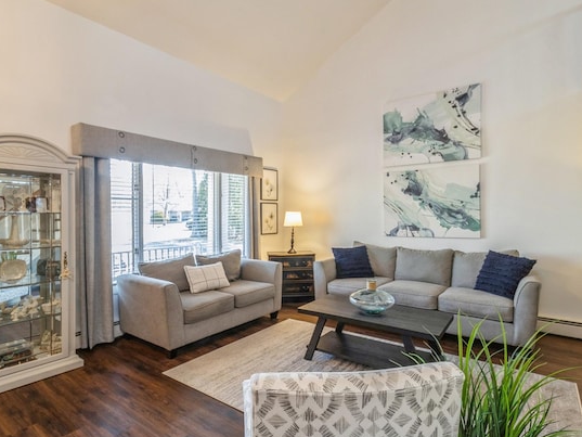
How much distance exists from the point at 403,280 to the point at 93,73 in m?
4.06

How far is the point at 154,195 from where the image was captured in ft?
12.9

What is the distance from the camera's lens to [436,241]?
4.37 meters

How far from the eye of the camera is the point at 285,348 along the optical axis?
3.22 m

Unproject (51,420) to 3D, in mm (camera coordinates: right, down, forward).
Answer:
(-1510, 1268, 2112)

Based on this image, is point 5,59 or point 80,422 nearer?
point 80,422

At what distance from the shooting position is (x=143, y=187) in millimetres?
3824

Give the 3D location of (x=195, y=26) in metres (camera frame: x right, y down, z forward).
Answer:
(-1.07, -2.14, 3.73)

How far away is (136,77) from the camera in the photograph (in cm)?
366

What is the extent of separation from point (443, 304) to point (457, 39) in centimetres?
316

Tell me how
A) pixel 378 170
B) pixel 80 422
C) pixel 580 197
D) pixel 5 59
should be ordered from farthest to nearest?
pixel 378 170 → pixel 580 197 → pixel 5 59 → pixel 80 422

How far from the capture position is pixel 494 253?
362cm

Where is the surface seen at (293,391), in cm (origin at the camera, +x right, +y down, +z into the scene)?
(0, 45, 90)

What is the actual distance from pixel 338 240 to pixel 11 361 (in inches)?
155

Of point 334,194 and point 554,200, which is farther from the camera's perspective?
point 334,194

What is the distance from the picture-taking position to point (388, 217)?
467 centimetres

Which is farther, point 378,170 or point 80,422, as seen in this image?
point 378,170

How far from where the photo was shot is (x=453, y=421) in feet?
3.21

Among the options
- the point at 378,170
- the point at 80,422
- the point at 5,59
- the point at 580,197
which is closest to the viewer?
the point at 80,422

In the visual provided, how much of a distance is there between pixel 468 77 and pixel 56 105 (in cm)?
446

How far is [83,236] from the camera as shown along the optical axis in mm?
3142

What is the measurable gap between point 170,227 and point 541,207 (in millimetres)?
4202

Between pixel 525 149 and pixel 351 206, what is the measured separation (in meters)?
2.17
